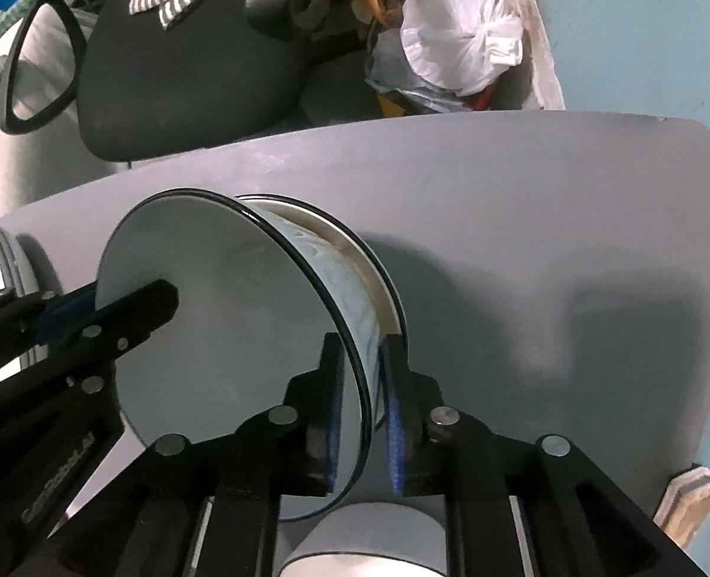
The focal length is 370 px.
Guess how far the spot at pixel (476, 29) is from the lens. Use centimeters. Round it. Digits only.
39
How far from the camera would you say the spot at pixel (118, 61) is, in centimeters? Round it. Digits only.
41
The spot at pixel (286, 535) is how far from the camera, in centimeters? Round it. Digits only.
22
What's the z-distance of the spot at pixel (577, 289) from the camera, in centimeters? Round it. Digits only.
15
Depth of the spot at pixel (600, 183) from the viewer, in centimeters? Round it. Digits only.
14
